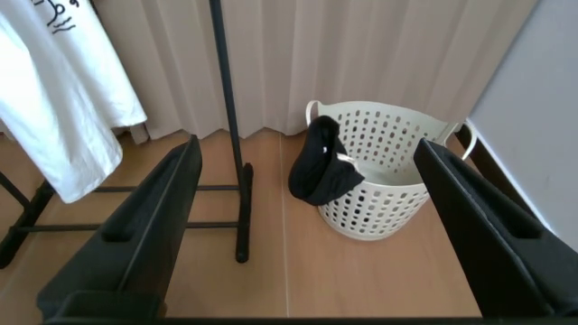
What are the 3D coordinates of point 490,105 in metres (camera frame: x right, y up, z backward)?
(0.819, 0.234, -1.179)

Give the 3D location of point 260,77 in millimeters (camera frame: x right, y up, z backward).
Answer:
(-106, 336, -1153)

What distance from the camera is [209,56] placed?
41.89 inches

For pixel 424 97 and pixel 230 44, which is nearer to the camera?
pixel 230 44

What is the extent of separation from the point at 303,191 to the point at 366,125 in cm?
43.7

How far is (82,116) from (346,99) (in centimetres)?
89.8

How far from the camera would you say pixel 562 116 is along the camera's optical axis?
886 mm

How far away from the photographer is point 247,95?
3.831 feet

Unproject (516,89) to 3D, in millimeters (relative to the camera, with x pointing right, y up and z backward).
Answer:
(821, 264, -1051)

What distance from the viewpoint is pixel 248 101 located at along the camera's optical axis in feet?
3.905

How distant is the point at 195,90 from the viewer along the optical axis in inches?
44.00

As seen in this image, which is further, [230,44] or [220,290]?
[230,44]

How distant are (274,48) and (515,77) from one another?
0.875 meters

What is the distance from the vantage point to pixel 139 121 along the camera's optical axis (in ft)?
2.877

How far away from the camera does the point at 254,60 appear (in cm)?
108.5

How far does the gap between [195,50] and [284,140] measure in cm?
51.7

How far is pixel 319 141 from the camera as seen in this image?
762 millimetres

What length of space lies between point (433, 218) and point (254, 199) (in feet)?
2.122

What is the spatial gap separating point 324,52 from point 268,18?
229mm

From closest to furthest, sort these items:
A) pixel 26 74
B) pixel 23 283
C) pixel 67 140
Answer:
1. pixel 26 74
2. pixel 67 140
3. pixel 23 283

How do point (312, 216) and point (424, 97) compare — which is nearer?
point (312, 216)

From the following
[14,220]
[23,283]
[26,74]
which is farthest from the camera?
[14,220]

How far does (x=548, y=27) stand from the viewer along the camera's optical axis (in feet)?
3.040
